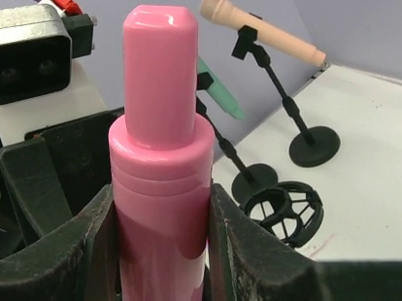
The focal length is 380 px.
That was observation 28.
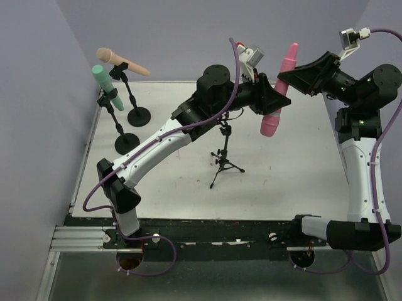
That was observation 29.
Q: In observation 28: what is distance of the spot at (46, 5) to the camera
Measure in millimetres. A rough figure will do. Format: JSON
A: {"estimate_mm": 175}
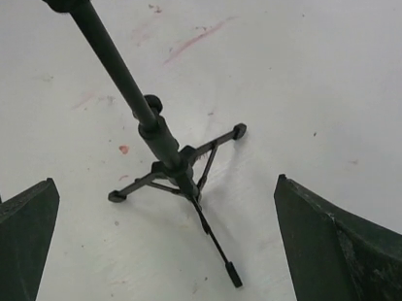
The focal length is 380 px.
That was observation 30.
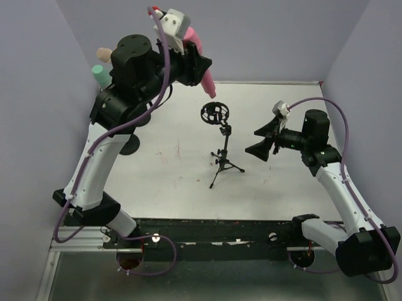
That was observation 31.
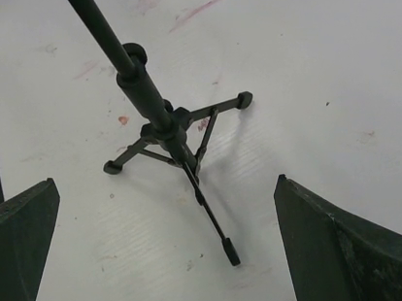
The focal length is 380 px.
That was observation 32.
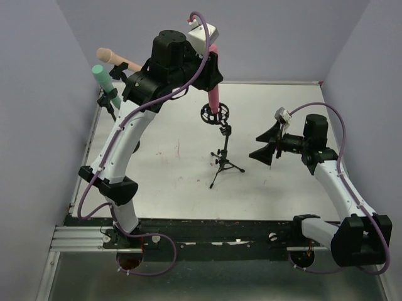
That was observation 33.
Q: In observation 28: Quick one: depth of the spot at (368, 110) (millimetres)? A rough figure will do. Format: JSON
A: {"estimate_mm": 838}
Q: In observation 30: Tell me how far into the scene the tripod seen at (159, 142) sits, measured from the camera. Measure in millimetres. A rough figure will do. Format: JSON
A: {"estimate_mm": 257}
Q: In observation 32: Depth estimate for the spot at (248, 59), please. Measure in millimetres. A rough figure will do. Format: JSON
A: {"estimate_mm": 409}
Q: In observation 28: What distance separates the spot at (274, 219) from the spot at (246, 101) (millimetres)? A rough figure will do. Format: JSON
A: {"estimate_mm": 690}
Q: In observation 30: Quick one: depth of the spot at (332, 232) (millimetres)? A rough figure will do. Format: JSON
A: {"estimate_mm": 97}
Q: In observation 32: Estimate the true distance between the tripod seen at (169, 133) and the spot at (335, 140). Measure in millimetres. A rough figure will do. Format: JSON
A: {"estimate_mm": 162}
